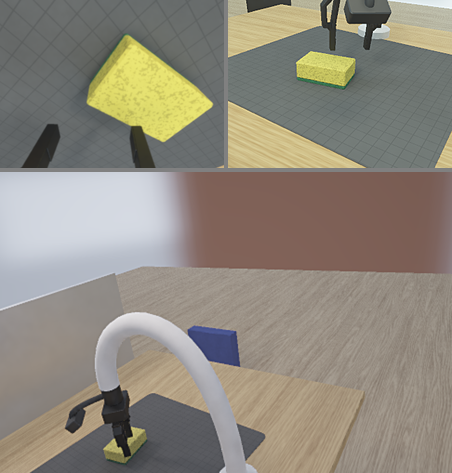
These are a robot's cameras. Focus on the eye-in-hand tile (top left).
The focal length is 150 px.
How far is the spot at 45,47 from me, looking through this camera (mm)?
133
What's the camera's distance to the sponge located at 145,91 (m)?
0.117
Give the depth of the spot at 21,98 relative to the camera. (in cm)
16.0
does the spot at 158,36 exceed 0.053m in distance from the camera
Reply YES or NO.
YES
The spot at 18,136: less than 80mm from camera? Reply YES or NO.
NO
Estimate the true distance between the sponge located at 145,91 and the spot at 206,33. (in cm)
7.8
